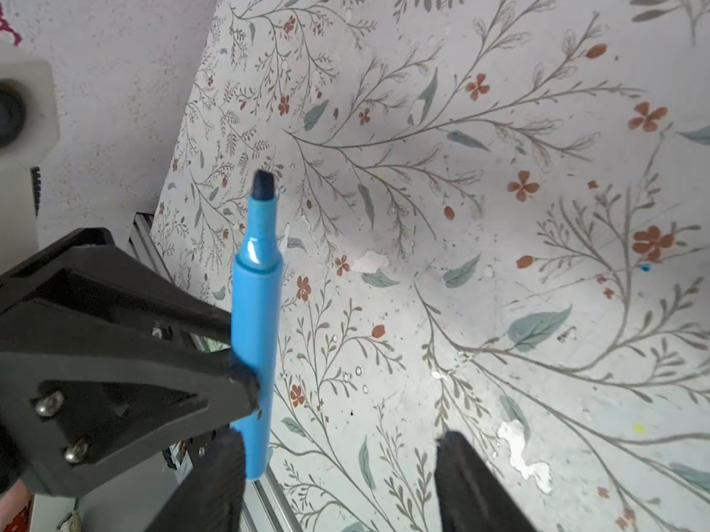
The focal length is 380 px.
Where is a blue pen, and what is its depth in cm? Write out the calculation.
Position in the image: (259, 261)
Opposite edges: (231, 324), (278, 326)
Size in the image = sqrt((278 - 231)^2 + (326 - 324)^2) = 47 px
Actual size ≈ 1.4 cm
Distance from the camera = focal length * actual size / size in the image = 380 * 1.4 / 47 = 11.3 cm
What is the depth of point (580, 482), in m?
0.163
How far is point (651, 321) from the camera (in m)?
0.153
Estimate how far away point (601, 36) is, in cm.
17.7
